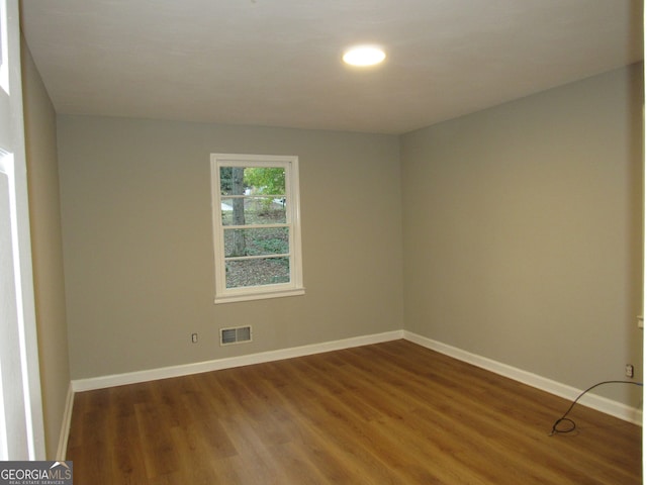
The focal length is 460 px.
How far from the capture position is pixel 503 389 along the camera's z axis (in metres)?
3.79

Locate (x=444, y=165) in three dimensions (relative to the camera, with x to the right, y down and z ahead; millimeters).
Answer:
(1233, -789, 4680)

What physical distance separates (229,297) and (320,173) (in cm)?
163

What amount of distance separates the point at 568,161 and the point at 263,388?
3085 millimetres

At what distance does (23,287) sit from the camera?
800 mm

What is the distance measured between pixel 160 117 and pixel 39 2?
2216 mm

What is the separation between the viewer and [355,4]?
204cm

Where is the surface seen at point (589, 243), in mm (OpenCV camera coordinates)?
(1944, 4, 3346)

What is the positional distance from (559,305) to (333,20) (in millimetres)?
2758

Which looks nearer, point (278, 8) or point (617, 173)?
point (278, 8)

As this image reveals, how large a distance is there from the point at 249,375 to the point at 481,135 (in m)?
3.11

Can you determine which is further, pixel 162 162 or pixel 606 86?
pixel 162 162

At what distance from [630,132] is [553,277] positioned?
1180 millimetres

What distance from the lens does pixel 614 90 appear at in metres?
3.11

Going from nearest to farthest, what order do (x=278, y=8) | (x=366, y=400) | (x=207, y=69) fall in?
1. (x=278, y=8)
2. (x=207, y=69)
3. (x=366, y=400)

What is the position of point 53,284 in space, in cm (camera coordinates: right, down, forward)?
(-177, 27, 300)

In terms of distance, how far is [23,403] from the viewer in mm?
792

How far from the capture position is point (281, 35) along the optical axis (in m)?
2.36

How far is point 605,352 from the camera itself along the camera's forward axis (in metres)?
3.29

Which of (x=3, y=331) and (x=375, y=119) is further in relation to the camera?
(x=375, y=119)

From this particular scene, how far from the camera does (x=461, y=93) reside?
140 inches

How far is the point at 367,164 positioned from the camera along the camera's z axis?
5.18 metres

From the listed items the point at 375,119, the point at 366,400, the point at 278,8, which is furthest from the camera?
the point at 375,119
